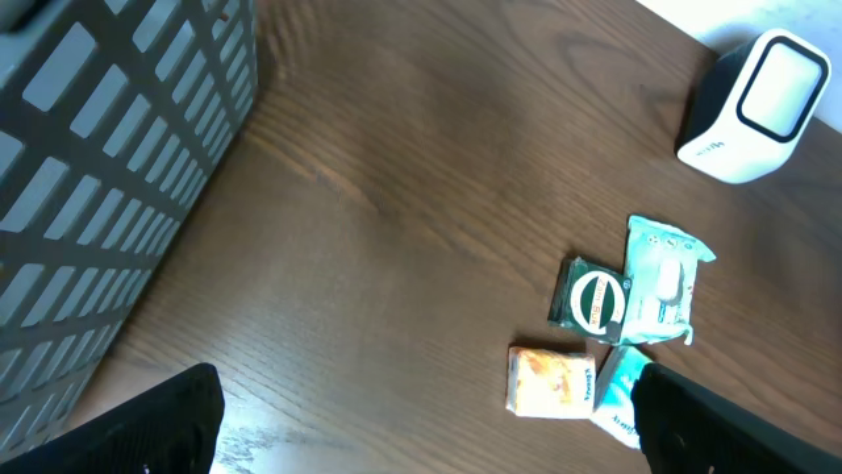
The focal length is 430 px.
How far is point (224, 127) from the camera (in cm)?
30.3
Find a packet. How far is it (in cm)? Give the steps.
Pixel: (665, 252)
Opposite edges: (663, 340), (673, 227)
Apparent span = √((673 - 663)² + (340 - 227)²) = 113 px
Actual span ≈ 11.1 cm
Depth = focal length × actual span / apparent span = 430 × 11.1 / 113 = 42.2 cm
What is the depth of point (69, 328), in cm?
22.2
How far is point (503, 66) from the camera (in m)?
0.420
